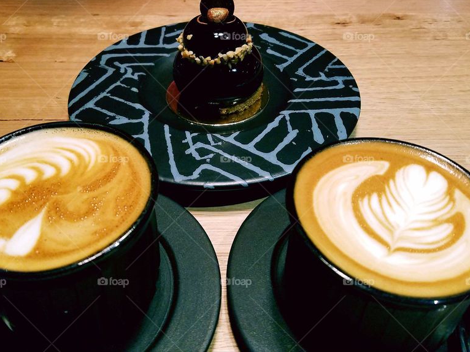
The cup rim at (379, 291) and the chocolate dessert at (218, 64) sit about 18.7 cm from each other.
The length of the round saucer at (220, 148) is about 17.2 cm.
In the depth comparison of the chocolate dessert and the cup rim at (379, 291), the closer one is the cup rim.
